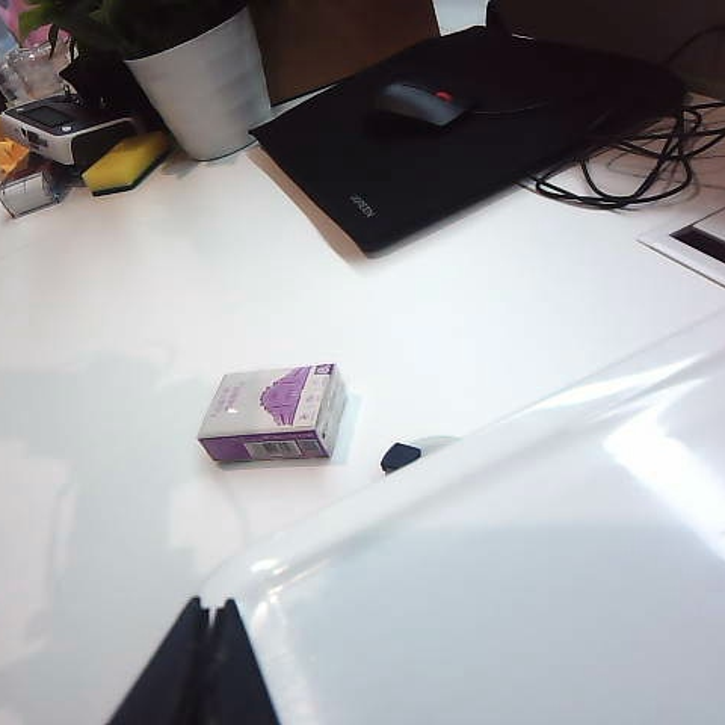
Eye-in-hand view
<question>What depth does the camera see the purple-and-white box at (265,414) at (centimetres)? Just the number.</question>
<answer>38.7</answer>
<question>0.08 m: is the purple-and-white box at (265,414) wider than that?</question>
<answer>No</answer>
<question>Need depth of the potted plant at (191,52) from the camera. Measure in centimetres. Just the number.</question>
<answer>76.5</answer>
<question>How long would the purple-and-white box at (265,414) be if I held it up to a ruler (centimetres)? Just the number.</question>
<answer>8.0</answer>
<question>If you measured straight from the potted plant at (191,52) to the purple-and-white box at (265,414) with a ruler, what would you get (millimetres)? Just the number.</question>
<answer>538</answer>
